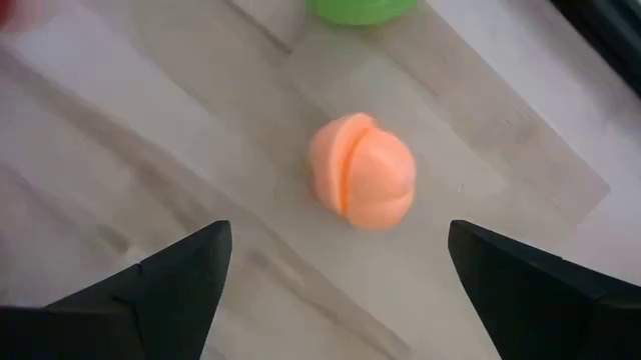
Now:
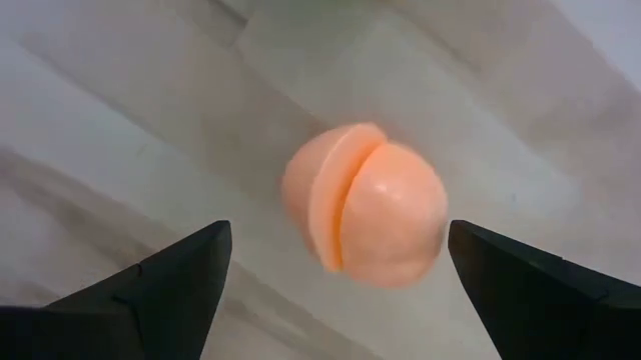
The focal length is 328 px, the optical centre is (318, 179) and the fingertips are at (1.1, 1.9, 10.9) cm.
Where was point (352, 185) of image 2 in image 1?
[354, 151]
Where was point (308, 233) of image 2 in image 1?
[325, 181]
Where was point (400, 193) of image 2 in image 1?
[385, 157]
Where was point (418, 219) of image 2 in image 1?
[396, 175]
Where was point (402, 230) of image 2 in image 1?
[386, 180]
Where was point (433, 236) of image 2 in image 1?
[407, 184]
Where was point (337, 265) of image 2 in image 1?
[342, 205]
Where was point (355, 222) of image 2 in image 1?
[356, 174]
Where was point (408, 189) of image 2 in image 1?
[390, 155]
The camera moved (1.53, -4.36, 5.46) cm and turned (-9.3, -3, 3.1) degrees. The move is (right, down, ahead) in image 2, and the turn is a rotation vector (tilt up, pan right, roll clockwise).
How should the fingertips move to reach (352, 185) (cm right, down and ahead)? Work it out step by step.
Match in image 1: (354, 151)
Lens distortion: small
Corrected for the turn = (354, 151) rotated by (9.3, 3, -3.1) degrees = (370, 93)
Parallax in y = 93 - 185 = -92 px
Pixels from centre = 93 - 179 = -86 px
Depth = (focal length · move down - pixels from centre · move ahead) / parallax = (328 · (-4.36) - (-86) · 5.46) / (-92) = (-1430.08 - (-469.56)) / (-92) = -960.52 / (-92) = 10.4 cm
Right of the camera = (x - centre x) · depth / focal length = (352 - 318) · 10.4 / 328 = 1.1 cm
Down from the camera = (y - centre y) · depth / focal length = (185 - 179) · 10.4 / 328 = 0.2 cm
From the fingertips = (right, down, depth) - fingertips = (1.1, 0.2, 10.4) - (1.1, 1.9, 10.9) = (0.0, -1.7, -0.5) cm
Between the fingers? maybe
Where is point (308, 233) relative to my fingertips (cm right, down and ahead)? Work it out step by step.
Match in image 1: (325, 181)
Lens distortion: small
Corrected for the turn = (325, 181) rotated by (9.3, 3, -3.1) degrees = (341, 126)
Parallax in y = 126 - 233 = -107 px
Pixels from centre = 126 - 179 = -53 px
Depth = (focal length · move down - pixels from centre · move ahead) / parallax = (328 · (-4.36) - (-53) · 5.46) / (-107) = (-1430.08 - (-289.38)) / (-107) = -1140.7 / (-107) = 10.7 cm
Right of the camera = (x - centre x) · depth / focal length = (308 - 318) · 10.7 / 328 = -0.3 cm
Down from the camera = (y - centre y) · depth / focal length = (233 - 179) · 10.7 / 328 = 1.8 cm
From the fingertips = (right, down, depth) - fingertips = (-0.3, 1.8, 10.7) - (1.1, 1.9, 10.9) = (-1.4, -0.1, -0.2) cm
Between the fingers? yes
